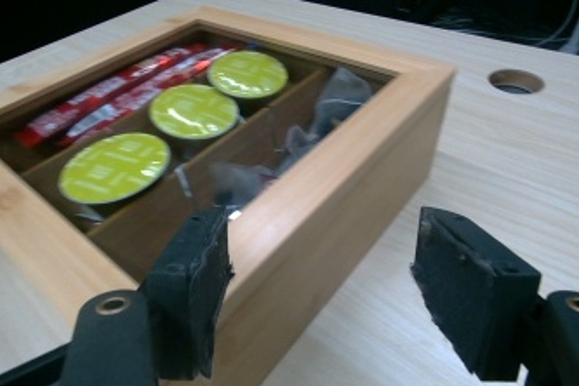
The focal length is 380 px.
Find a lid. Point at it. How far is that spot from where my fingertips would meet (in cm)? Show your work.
Where the fingertips would meet: at (319, 230), depth ≈ 11.2 cm
Lid: at (117, 167), depth ≈ 18.6 cm
Ahead = object depth - fingertip depth = 18.6 - 11.2 = 7.4 cm
Right of the fingertips ≈ -9.4 cm
Down from the fingertips ≈ -2.7 cm
Total distance = sqrt(ahead^2 + right^2 + down^2) = sqrt(7.4^2 + (-9.4)^2 + (-2.7)^2) = 12.3 cm
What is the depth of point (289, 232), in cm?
14.7
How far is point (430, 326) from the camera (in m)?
0.204
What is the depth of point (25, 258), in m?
0.144
